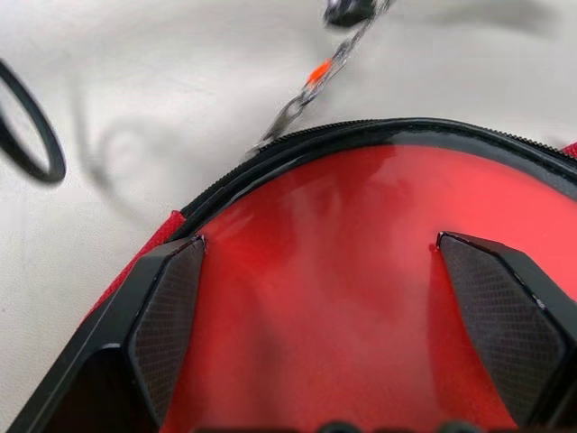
- the surface at (380, 184) distance from the red-rubber-faced table tennis paddle @ (361, 299) (cm): 4
- the surface at (474, 329) distance from the surface at (410, 255) (cm): 3
- the surface at (237, 236) distance from the surface at (185, 107) (cm): 7
- the surface at (91, 134) distance from the surface at (160, 117) (cm): 3
- distance camera to the red-rubber-faced table tennis paddle @ (361, 299) (cm): 10
- the surface at (474, 329) distance from lens (cm): 8
- the surface at (410, 255) observed depth (cm): 10
- larger camera distance the surface at (237, 236) or the surface at (91, 134): surface at (91, 134)
